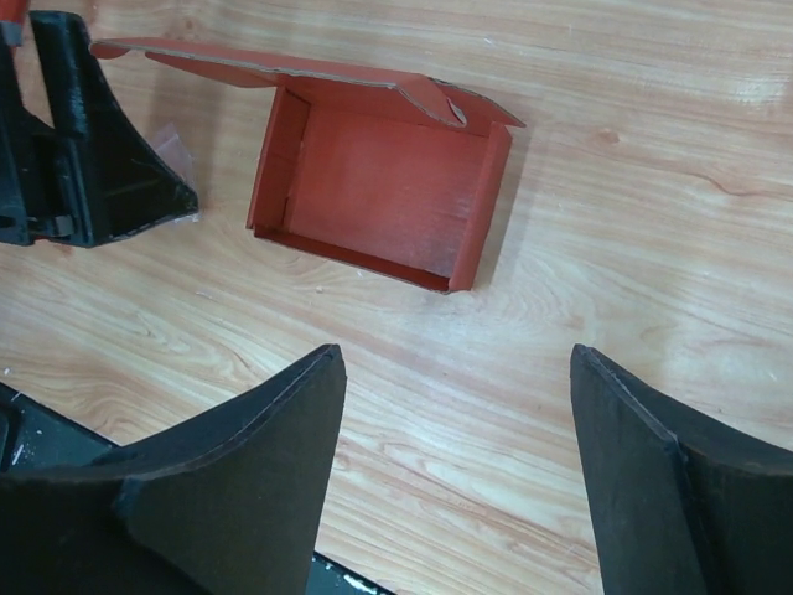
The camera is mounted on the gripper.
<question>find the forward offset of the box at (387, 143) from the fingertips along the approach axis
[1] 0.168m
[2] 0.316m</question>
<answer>1</answer>
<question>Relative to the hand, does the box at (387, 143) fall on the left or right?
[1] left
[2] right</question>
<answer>1</answer>
